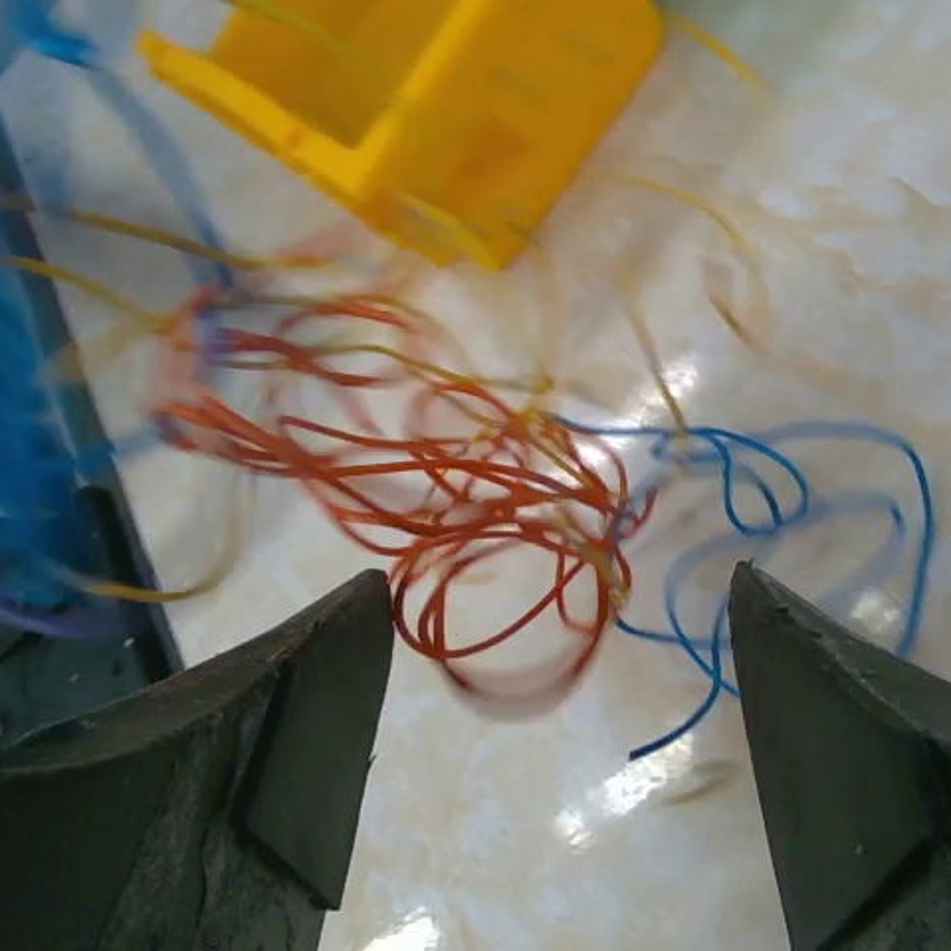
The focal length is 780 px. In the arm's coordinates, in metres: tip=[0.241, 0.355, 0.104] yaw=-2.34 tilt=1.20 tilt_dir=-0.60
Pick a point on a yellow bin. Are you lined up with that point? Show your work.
Yellow bin: pixel (444, 117)
Where the gripper would land if lowered straight down: (684, 631)
Offset right in the image ≈ -0.042 m
Offset up in the image ≈ 0.134 m
Image right, in the arm's axes = (cos(yaw), sin(yaw)) = (cos(-2.34), sin(-2.34)) = (-0.696, -0.718)
Image up, in the arm's axes = (-sin(yaw), cos(yaw)) = (0.718, -0.696)
Move = offset right × image right + offset up × image up = -0.042 × (-0.696, -0.718) + 0.134 × (0.718, -0.696) = (0.125, -0.063) m
Target = tip + move = (0.241, 0.355) + (0.125, -0.063) = (0.366, 0.292) m
Distance to move = √(0.125² + (-0.063)²) = 0.140 m
Lined up (within 0.02 m)? 0.140 ≥ 0.02, so no
